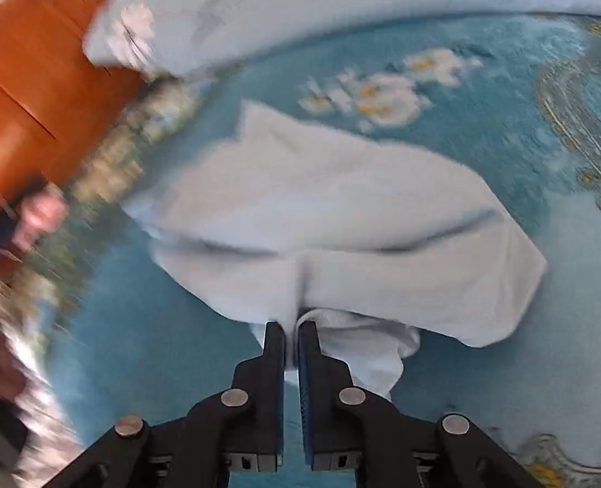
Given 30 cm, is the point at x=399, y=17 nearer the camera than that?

No

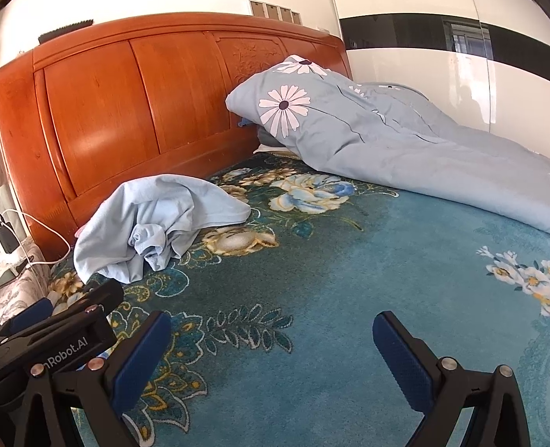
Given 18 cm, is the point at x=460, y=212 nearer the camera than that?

No

